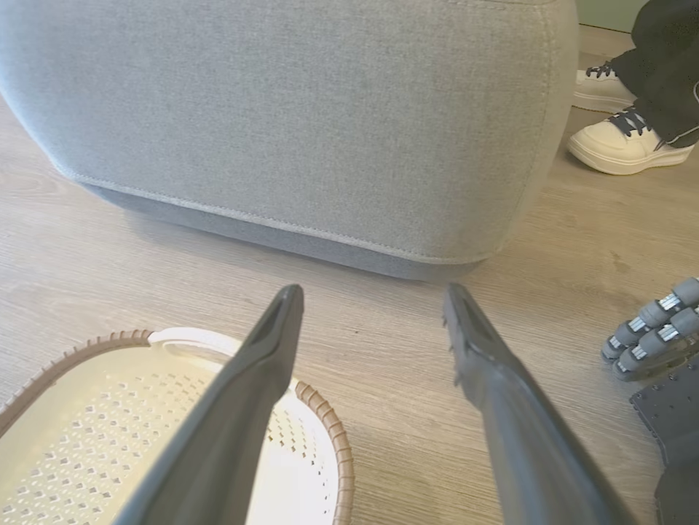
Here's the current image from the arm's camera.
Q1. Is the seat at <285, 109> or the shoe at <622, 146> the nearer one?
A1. seat

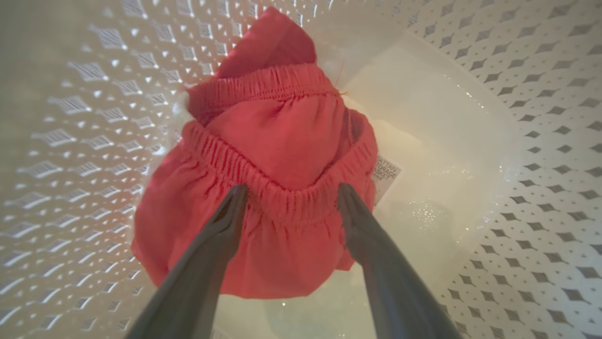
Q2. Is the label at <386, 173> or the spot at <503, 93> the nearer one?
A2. spot at <503, 93>

